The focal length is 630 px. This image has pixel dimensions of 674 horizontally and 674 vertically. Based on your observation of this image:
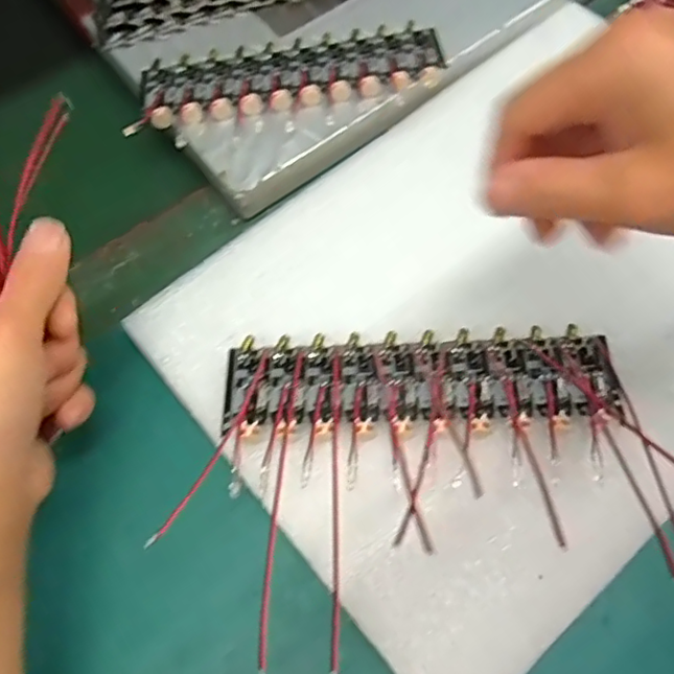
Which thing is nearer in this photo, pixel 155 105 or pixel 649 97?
pixel 649 97

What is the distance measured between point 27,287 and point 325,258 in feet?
0.424

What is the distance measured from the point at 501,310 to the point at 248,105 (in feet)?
0.562

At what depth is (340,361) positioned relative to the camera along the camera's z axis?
276 millimetres

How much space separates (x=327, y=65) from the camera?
340 mm

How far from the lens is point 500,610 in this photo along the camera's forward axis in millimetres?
232

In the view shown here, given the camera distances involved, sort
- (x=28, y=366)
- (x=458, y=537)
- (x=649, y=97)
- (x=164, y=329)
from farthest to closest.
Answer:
1. (x=164, y=329)
2. (x=458, y=537)
3. (x=28, y=366)
4. (x=649, y=97)

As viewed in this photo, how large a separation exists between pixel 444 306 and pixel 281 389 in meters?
0.081

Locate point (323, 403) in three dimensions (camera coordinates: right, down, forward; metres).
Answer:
(-0.006, 0.028, 0.266)

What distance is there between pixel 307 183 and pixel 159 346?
0.374ft

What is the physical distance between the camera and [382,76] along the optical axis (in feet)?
1.083

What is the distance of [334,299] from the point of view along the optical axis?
11.27 inches

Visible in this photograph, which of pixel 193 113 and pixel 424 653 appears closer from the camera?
pixel 424 653

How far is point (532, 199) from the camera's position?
0.192m

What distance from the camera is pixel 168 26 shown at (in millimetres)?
364

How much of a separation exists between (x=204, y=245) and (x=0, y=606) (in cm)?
18.3

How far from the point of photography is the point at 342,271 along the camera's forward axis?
0.959ft

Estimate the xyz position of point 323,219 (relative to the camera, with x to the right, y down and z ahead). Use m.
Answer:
(-0.007, -0.058, 0.310)

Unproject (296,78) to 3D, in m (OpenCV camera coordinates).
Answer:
(-0.022, -0.139, 0.336)

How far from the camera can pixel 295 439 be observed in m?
0.259

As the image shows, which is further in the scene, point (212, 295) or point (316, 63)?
point (316, 63)

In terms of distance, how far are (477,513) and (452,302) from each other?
0.090m

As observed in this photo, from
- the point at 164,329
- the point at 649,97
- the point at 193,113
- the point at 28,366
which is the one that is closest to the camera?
the point at 649,97
